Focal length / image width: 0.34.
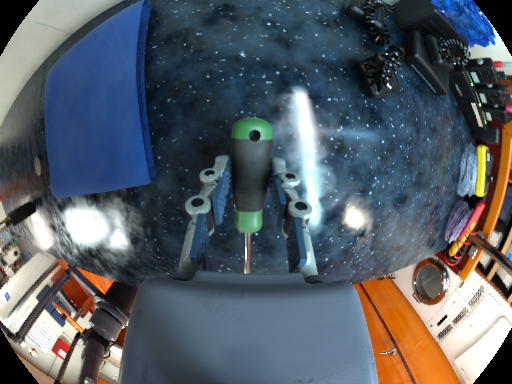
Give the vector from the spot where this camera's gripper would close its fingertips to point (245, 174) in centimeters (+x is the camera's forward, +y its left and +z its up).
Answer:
(-0.7, 0.3, 0.3)

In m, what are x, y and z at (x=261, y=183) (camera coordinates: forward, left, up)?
(0.138, -0.004, 0.007)

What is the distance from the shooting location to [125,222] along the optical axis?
0.762ft

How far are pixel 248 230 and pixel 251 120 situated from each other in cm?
9.4

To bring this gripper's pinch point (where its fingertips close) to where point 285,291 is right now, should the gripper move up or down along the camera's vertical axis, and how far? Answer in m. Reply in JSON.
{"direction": "down", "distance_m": 0.041}

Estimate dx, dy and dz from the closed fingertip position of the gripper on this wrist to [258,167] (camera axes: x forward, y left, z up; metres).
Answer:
(-0.008, -0.007, 0.008)

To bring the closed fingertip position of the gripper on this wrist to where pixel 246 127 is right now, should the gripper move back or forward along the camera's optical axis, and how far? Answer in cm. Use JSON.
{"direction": "back", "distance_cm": 2.1}

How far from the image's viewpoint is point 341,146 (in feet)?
0.674

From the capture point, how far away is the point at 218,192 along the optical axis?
0.345ft

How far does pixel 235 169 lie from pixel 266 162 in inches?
0.97

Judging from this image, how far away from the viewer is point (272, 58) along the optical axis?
0.167 m

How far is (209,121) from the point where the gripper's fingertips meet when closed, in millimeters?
103

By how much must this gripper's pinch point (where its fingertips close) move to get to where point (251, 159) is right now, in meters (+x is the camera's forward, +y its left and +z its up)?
(-0.012, -0.002, 0.013)

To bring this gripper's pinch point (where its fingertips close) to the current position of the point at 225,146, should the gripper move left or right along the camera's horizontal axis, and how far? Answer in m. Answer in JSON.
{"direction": "left", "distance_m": 0.031}

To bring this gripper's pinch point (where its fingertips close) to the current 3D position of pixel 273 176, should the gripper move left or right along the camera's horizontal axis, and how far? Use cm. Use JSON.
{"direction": "right", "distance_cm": 1.8}

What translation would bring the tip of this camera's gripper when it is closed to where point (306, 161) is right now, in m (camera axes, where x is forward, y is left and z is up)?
(0.072, -0.069, 0.028)

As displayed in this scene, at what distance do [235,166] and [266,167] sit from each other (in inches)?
0.95

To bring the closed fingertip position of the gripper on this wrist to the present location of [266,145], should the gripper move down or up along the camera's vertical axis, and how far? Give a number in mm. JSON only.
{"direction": "up", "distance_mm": 24}

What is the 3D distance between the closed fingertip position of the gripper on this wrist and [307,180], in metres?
0.108

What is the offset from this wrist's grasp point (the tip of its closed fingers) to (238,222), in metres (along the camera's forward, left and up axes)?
(0.015, 0.011, -0.038)
